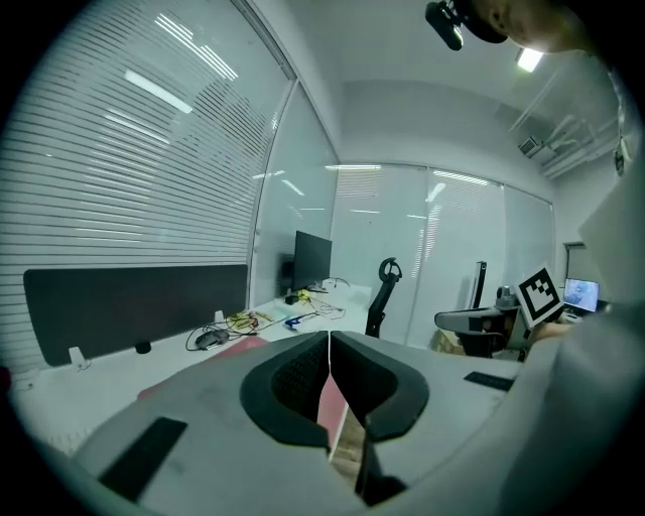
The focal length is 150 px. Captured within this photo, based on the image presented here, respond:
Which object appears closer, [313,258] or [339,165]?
[313,258]

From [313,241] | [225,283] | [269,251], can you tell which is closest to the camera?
[225,283]

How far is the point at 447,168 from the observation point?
1418 mm

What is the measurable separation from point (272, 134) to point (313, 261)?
2.828 feet

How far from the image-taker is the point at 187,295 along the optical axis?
16.04 inches

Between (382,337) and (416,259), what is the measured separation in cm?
102.4

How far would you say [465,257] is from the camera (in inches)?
55.70

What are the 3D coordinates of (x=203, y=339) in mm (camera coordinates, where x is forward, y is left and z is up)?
(377, 391, -264)

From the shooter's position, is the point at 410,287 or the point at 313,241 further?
the point at 410,287

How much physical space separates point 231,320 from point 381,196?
187.3cm

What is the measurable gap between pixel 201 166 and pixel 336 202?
5.291 ft

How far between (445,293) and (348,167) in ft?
6.492

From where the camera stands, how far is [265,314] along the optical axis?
655 mm

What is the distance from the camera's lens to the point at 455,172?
1412 mm

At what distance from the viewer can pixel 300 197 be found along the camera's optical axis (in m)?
1.104

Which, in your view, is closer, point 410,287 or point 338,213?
point 410,287

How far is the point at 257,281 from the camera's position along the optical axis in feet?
2.603

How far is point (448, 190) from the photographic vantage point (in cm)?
145.4

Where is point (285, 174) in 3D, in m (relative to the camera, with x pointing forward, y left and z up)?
(0.888, 0.251, 0.528)

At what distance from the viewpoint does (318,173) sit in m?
1.331

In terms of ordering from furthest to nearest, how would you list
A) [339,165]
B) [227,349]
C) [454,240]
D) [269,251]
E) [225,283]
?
[339,165] → [454,240] → [269,251] → [225,283] → [227,349]

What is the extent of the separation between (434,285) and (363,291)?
0.887 meters

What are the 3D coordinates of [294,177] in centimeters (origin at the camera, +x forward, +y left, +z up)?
(98.8, 21.2, 55.9)
